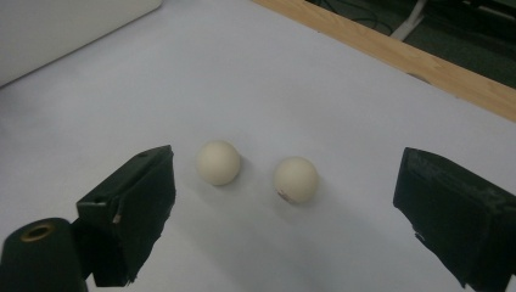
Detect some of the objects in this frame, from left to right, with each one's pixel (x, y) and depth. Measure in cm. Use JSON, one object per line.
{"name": "white ball", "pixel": [218, 163], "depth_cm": 22.1}
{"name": "white ball", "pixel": [296, 179], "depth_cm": 21.5}

